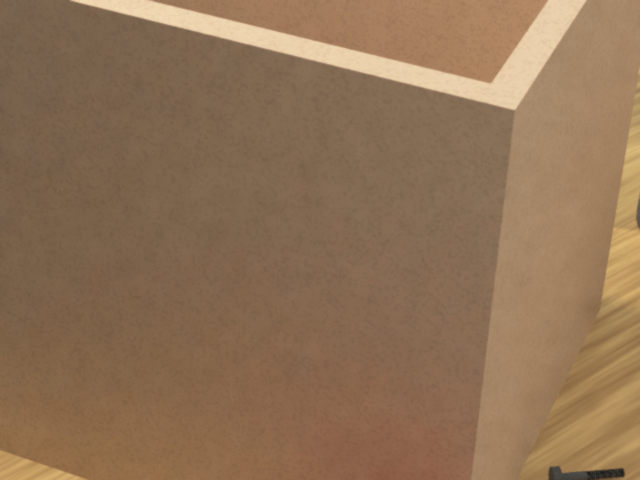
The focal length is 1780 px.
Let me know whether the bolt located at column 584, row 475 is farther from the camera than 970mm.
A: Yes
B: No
B
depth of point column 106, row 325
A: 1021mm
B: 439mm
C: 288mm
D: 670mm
D
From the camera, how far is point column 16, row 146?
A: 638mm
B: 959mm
A
